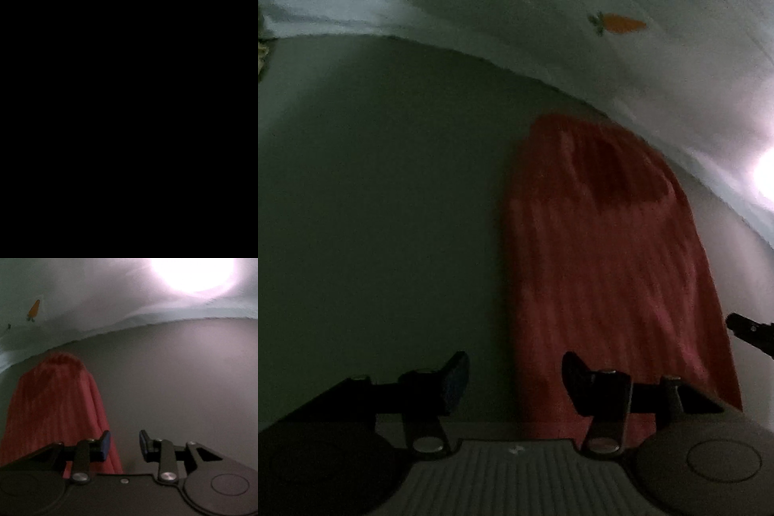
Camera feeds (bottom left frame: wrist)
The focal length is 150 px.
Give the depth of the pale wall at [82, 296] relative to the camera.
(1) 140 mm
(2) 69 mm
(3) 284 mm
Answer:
3
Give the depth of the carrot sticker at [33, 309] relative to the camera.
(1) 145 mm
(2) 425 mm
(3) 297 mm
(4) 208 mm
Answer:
3
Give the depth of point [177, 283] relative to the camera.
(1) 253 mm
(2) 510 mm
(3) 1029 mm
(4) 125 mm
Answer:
1
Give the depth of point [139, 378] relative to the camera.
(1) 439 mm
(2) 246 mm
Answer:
2
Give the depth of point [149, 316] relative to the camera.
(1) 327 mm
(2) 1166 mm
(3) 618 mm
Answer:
1
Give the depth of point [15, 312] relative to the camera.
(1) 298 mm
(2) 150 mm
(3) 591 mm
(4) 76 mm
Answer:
1
